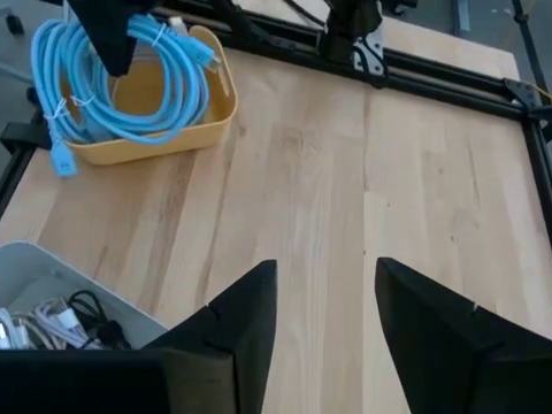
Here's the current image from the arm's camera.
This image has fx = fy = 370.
camera-to-yellow tray at (200, 127) distance (mm)	449
farthest of the surface at (460, 337) and the surface at (360, 44)	surface at (360, 44)
measured depth of the surface at (108, 238) (mm)	422
the surface at (242, 144) compared to the surface at (109, 274), nearer	surface at (109, 274)
